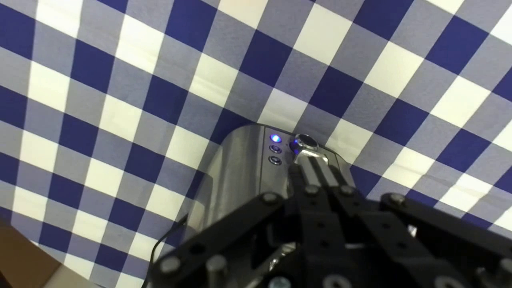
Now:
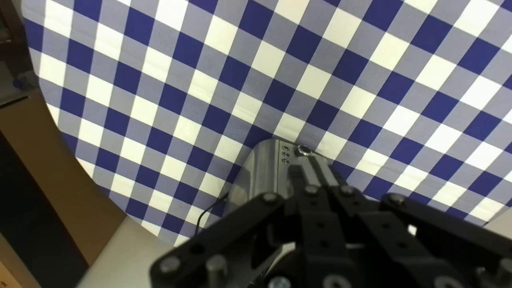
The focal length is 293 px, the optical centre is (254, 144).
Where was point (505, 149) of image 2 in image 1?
out of view
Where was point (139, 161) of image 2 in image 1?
[50, 168]
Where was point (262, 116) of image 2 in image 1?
[238, 94]
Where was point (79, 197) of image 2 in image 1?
hidden
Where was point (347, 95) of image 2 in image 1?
[376, 59]
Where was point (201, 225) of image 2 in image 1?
[153, 261]
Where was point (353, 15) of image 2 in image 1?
out of view
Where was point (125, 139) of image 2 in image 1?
[25, 133]
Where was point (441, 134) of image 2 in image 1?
out of view
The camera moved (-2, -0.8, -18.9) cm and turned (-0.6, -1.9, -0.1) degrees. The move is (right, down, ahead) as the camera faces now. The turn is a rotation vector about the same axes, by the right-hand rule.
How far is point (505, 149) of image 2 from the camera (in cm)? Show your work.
Match in image 1: out of view, so can't triangulate
Depth by eye ≈ 49.6 cm
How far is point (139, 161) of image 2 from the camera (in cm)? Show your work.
Match in image 1: (50, 168)
Lens distortion: small
With the camera's turn undone = (50, 168) rotated by (0.6, 1.9, 0.1) degrees = (64, 164)
Parallax in x = 64 - 139 = -75 px
Pixels from centre = 64 - 254 = -190 px
Depth = (focal length × move right - pixels from centre × move ahead) / parallax = (293 × (-2) - (-190) × (-18.9)) / (-75) = (-586 - 3591) / (-75) = -4177 / (-75) = 55.7 cm
